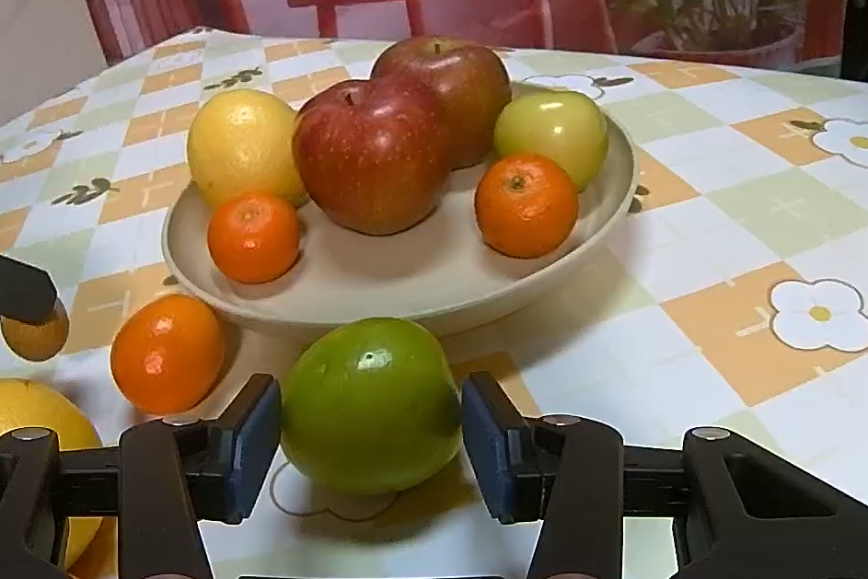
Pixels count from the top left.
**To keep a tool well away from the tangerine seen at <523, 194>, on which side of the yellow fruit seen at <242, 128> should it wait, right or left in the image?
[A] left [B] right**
A

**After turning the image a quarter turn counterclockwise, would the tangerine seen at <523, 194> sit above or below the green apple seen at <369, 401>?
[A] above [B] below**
A

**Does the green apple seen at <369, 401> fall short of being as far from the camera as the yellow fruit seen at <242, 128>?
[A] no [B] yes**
B

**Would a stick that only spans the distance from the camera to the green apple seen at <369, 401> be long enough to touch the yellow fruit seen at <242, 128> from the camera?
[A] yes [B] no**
B

